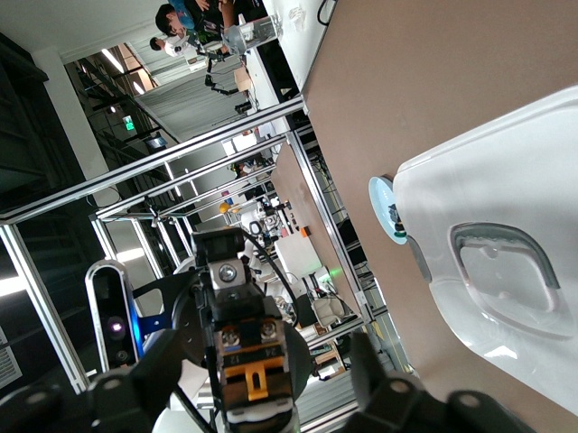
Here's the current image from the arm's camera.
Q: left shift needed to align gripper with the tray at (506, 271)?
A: no
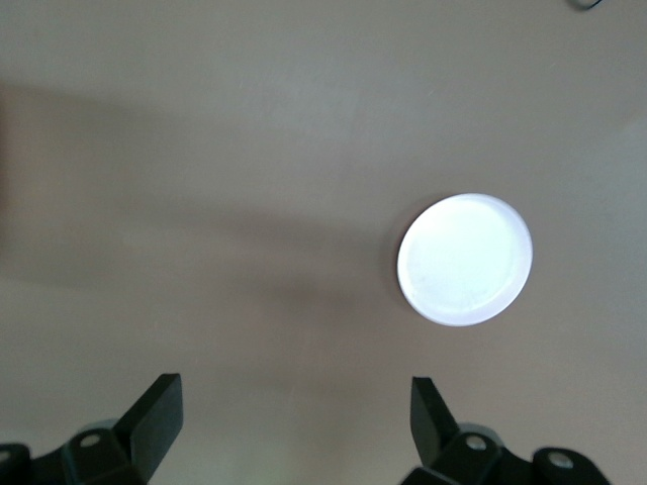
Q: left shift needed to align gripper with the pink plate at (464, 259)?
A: no
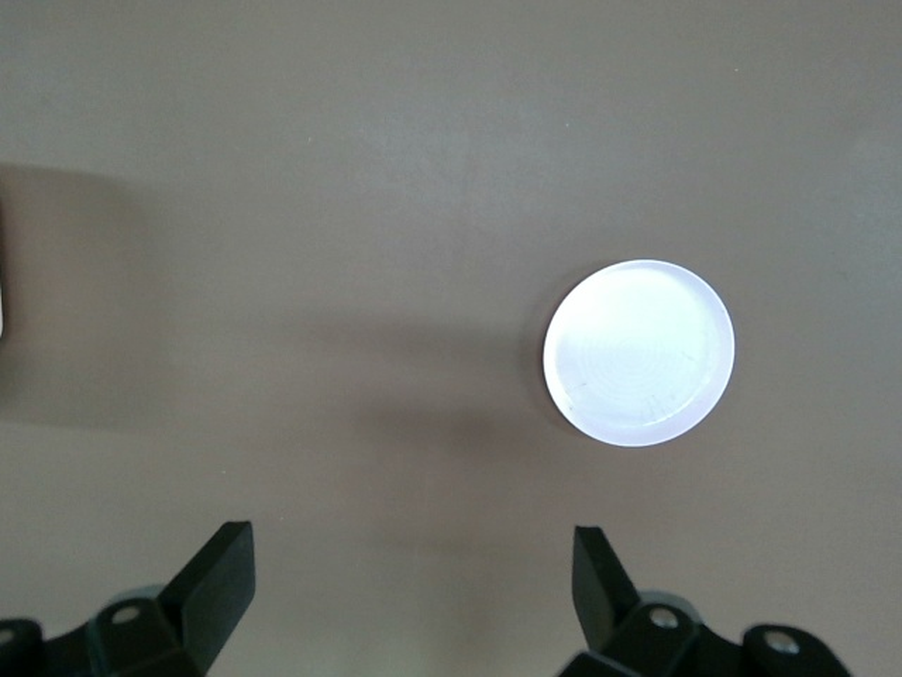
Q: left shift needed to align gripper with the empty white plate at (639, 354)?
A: no
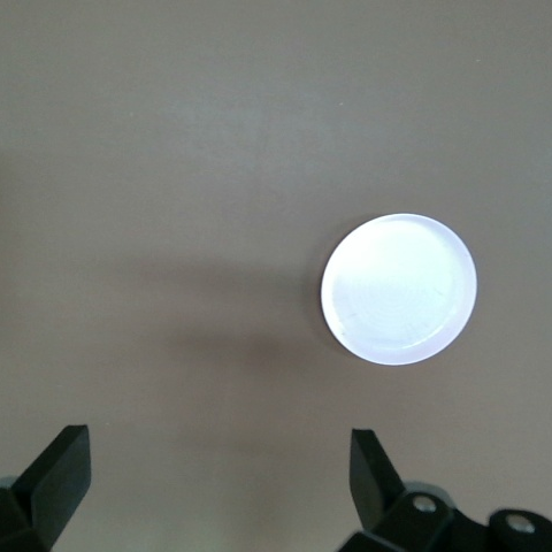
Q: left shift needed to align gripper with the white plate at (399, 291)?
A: no
